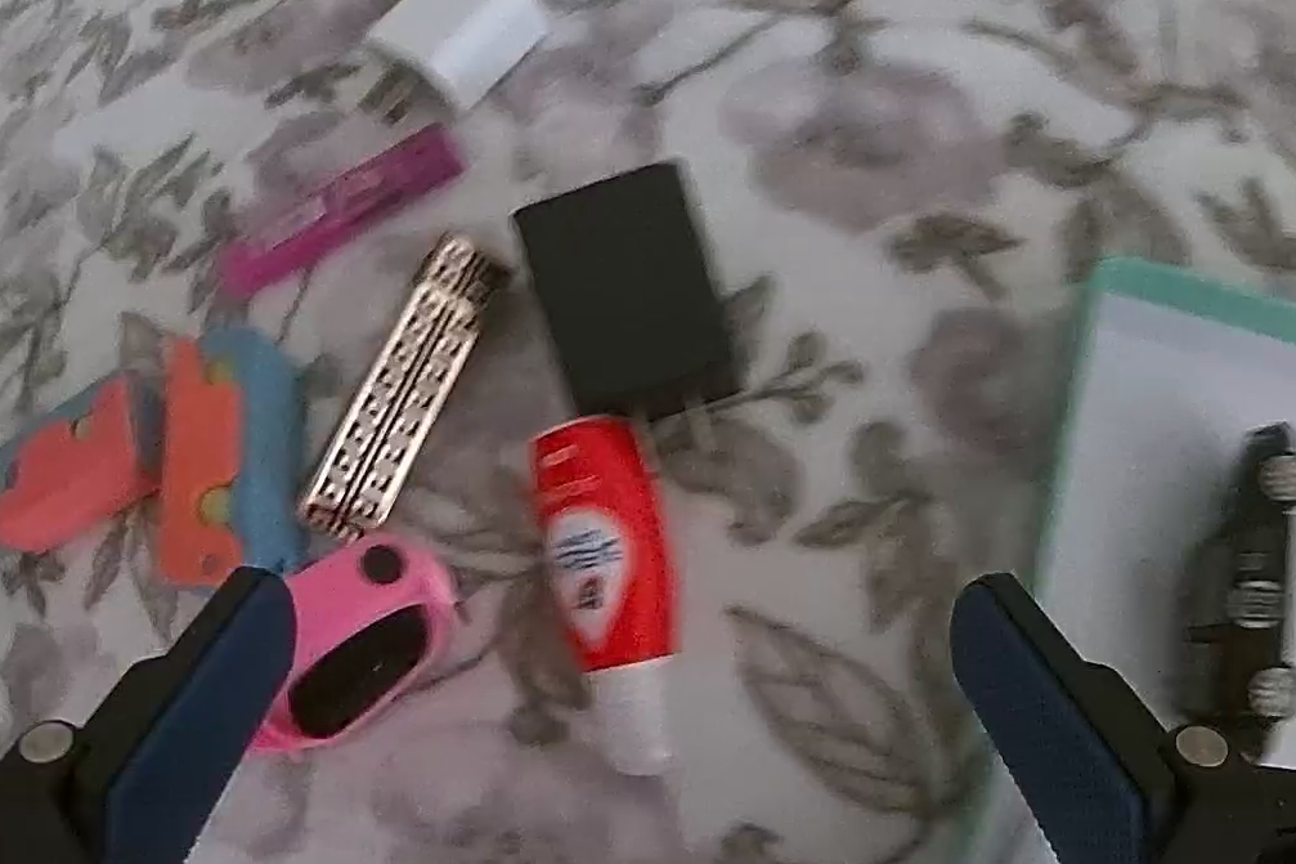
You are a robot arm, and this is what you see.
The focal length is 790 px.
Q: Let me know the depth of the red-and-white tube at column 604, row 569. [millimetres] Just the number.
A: 156
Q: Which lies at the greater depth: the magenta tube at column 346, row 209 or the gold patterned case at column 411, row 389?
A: magenta tube
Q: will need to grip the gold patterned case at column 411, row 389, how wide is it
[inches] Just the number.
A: 0.8
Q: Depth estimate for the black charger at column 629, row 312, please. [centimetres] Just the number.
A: 17.1
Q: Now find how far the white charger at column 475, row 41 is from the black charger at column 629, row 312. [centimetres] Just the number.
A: 10.7
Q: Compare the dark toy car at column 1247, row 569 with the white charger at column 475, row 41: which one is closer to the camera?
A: dark toy car
